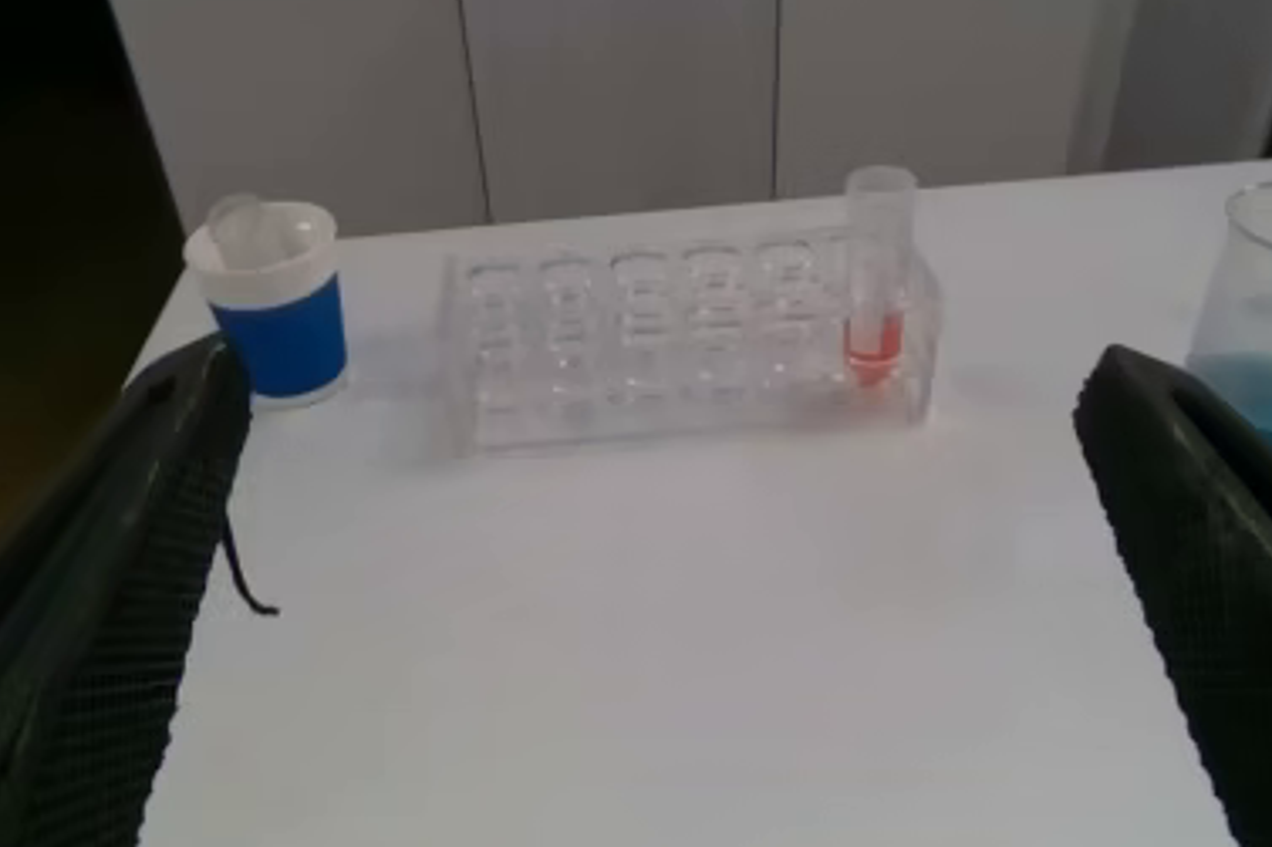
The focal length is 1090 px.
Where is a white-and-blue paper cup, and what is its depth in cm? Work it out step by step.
Pixel: (278, 302)
Opposite edges: (224, 326), (338, 284)
Size in pixels = √((338 − 224)² + (326 − 284)²) = 121 px
Real size ≈ 6.2 cm
Depth = focal length × real size ÷ size in pixels = 1090 × 6.2 ÷ 121 = 55.9 cm
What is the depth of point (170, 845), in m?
0.39
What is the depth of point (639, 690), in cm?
42.6
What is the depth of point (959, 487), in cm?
50.1
